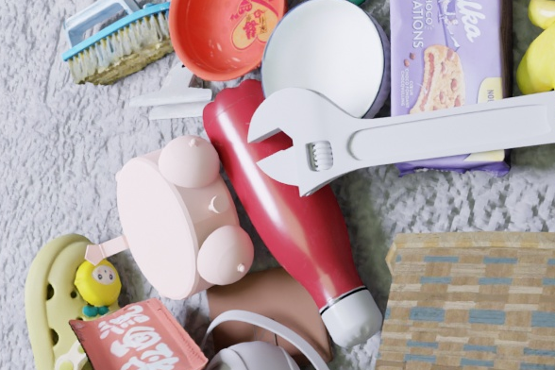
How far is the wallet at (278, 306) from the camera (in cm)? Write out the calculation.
Edges: (211, 339), (330, 339)
Actual size across the line of sight: about 10.4 cm
Size in the image = 330 - 211 = 119 px
Focal length: about 870 px
Distance from the camera = focal length * actual size / size in the image = 870 * 10.4 / 119 = 76.0 cm
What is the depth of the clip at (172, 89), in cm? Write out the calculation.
Edges: (190, 70), (149, 119)
Actual size across the line of sight: about 6.1 cm
Size in the image = sqrt((190 - 149)^2 + (119 - 70)^2) = 64 px
Distance from the camera = focal length * actual size / size in the image = 870 * 6.1 / 64 = 82.9 cm
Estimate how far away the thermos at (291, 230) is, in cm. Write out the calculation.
Edges: (217, 96), (376, 333)
Actual size across the line of sight: about 24.0 cm
Size in the image = sqrt((376 - 217)^2 + (333 - 96)^2) = 285 px
Distance from the camera = focal length * actual size / size in the image = 870 * 24.0 / 285 = 73.3 cm
